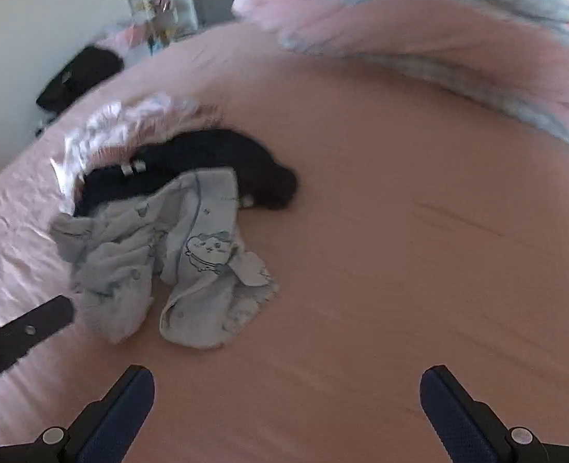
Input: camera to the grey garment at column 186, row 266 distance pls
Output: 25.4 cm
Input: what is distance between the surface at column 159, row 85 and the surface at column 56, row 416
Output: 64.8 cm
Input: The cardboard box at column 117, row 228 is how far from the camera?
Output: Not in this picture
